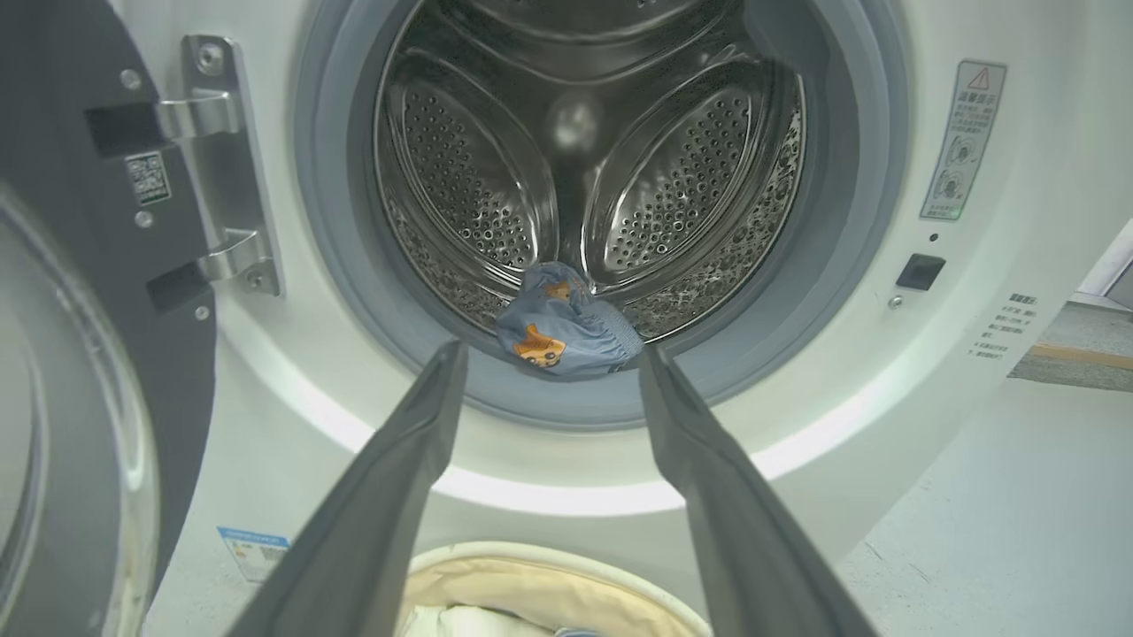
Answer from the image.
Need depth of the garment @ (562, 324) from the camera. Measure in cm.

Somewhere near 37.0 cm.

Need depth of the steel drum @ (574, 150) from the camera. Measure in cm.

Somewhere near 58.4 cm.

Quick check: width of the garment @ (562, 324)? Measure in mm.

Best guess: 114 mm.

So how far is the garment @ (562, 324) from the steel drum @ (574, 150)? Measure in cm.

About 30.8 cm.

